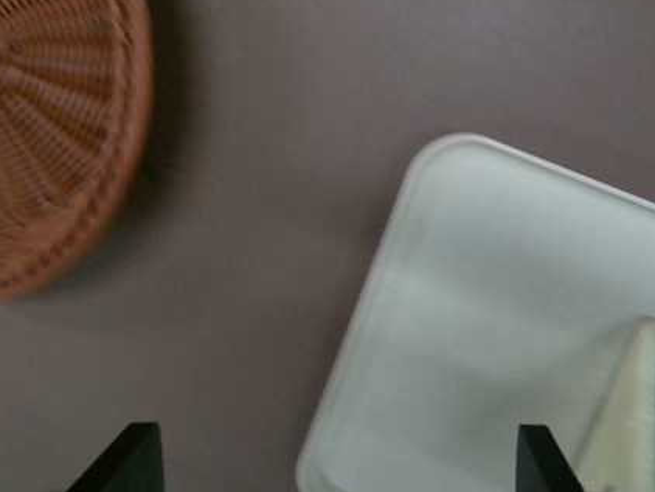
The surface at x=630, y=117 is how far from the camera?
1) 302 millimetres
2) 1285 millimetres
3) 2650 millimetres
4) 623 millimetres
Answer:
1) 302 millimetres
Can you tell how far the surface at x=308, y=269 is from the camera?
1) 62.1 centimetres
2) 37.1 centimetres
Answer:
2) 37.1 centimetres
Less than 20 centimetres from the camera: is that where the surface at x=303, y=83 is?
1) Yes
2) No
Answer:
2) No
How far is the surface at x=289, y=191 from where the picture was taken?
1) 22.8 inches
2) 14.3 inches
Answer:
2) 14.3 inches
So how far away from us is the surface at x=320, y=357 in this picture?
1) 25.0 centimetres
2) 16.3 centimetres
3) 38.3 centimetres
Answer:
3) 38.3 centimetres
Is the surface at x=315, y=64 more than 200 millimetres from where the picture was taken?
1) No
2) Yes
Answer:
2) Yes
